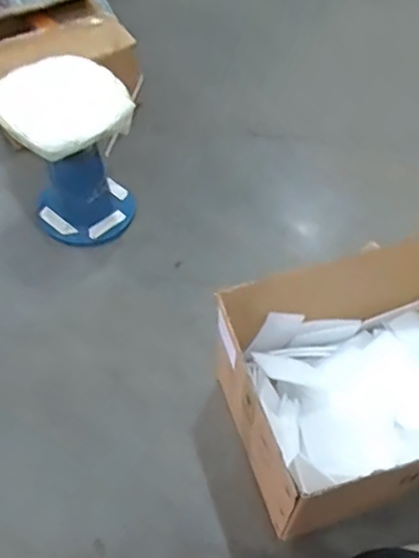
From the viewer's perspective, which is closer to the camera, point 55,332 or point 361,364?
point 361,364

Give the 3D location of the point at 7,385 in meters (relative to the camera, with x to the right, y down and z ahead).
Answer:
(-0.426, 0.233, 1.109)

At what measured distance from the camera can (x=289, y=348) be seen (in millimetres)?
1013

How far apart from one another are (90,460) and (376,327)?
0.64m

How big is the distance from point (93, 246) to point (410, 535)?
97.1 centimetres

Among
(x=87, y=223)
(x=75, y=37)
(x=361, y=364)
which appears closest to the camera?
(x=361, y=364)

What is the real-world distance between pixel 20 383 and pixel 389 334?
0.78 m

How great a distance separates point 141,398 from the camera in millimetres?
1072

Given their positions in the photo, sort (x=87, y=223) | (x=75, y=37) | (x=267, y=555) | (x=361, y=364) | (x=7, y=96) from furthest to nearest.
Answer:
(x=75, y=37), (x=87, y=223), (x=7, y=96), (x=361, y=364), (x=267, y=555)

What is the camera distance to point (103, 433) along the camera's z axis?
103.8 centimetres

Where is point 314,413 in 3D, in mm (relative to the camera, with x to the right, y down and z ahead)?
(197, 255, 935)

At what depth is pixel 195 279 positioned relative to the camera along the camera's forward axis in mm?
1235

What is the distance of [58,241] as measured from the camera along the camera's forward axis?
133.5 centimetres

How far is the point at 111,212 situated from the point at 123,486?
0.68 m

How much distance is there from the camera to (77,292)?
1.26 metres

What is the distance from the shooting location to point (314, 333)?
1.02 meters

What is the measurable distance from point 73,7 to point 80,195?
24.03 inches

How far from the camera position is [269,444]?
0.72 m

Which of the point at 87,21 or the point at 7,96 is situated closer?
the point at 7,96

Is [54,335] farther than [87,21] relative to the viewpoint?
No

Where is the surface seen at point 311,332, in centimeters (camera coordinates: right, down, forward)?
(20.3, 11.1, 101.8)

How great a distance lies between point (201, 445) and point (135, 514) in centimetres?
18.1

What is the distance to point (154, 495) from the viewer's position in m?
0.93
